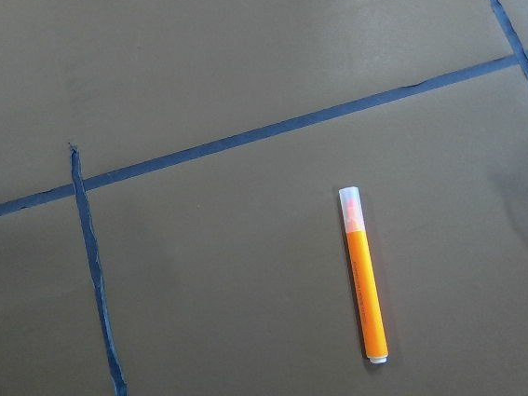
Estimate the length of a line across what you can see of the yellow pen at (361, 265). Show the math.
Actual size ≈ 13.5 cm
Endpoints: (349, 187), (378, 363)
Size in the image = √((378 − 349)² + (363 − 187)²) = 178 px
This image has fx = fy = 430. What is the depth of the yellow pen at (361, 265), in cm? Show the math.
Distance from the camera = focal length × actual size / size in the image = 430 × 13.5 / 178 = 32.6 cm
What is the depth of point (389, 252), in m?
0.346
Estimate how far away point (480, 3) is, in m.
0.395
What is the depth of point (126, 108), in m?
0.379
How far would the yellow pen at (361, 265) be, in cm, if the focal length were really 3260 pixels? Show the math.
Distance from the camera = focal length × actual size / size in the image = 3260 × 13.5 / 178 = 247.2 cm
